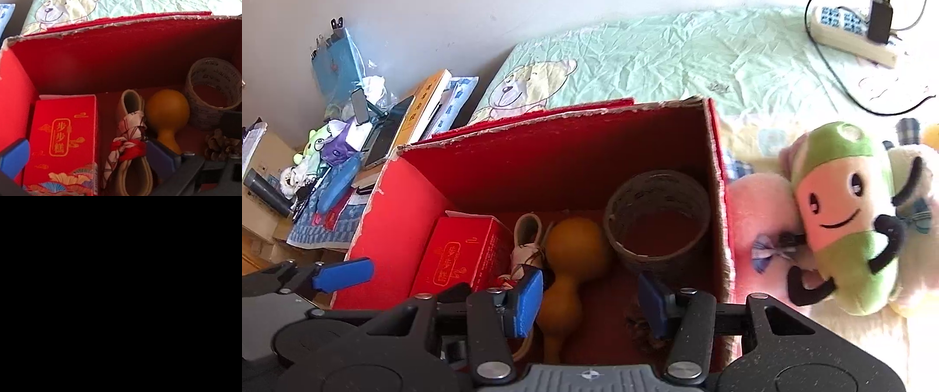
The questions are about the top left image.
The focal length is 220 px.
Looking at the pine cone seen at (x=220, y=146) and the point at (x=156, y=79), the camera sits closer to the pine cone seen at (x=220, y=146).
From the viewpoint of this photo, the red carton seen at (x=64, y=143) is 230 millimeters away.
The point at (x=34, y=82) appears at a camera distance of 275 millimeters.
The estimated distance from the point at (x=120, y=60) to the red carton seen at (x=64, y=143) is 118 millimeters.
